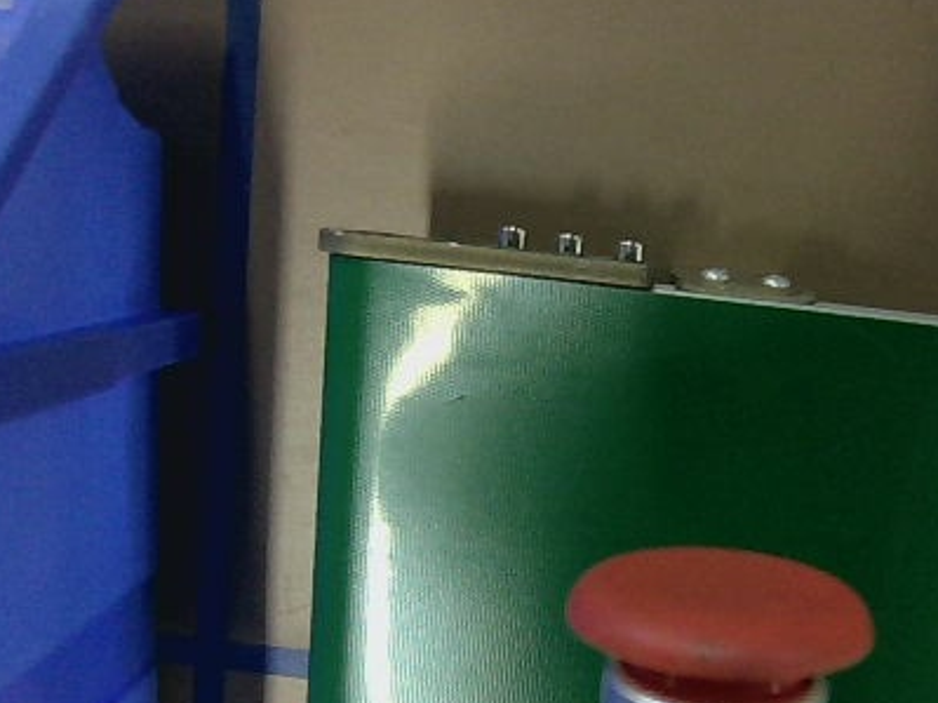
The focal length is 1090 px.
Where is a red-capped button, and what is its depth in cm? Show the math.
Location: (722, 614)
Edges: (571, 597), (874, 635)
Size in the image = √((874 - 571)² + (635 - 597)²) = 305 px
True size ≈ 4.1 cm
Depth = focal length × true size / size in the image = 1090 × 4.1 / 305 = 14.7 cm
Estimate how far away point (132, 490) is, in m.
0.324
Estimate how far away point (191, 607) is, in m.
0.356
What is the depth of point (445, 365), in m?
0.265
